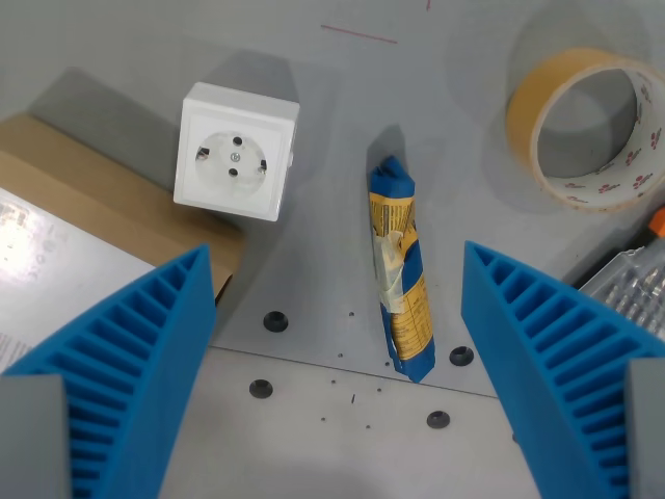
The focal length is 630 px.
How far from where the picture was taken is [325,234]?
1.385 feet

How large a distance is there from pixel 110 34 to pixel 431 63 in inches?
7.38

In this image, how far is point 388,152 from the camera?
398 mm

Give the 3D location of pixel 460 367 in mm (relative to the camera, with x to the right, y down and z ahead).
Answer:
(93, 83, 471)

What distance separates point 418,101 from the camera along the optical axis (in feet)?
1.260

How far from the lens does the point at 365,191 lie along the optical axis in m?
0.409

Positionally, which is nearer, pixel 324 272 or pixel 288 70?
pixel 288 70

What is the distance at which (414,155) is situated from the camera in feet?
1.309

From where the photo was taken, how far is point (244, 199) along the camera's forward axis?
0.359 metres

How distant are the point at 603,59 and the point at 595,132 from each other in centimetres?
6.1

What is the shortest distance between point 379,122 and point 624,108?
0.151m

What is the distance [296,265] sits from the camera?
1.417ft

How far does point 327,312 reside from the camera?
1.473ft

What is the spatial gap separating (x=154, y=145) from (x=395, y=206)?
15.5 cm

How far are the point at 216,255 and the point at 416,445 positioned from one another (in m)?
0.242

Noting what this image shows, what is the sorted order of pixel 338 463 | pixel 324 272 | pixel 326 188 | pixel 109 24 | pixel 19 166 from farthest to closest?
1. pixel 338 463
2. pixel 324 272
3. pixel 326 188
4. pixel 109 24
5. pixel 19 166

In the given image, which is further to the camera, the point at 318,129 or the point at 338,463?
the point at 338,463

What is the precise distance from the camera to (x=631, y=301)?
0.428 metres

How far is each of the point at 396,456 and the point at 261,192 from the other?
266 millimetres

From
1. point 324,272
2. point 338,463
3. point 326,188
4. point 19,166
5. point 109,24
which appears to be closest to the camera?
point 19,166

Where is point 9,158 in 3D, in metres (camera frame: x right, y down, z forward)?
(-0.174, -0.052, 0.338)

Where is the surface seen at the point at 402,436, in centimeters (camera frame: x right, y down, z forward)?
(5.3, 14.3, 50.0)

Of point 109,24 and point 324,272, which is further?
point 324,272
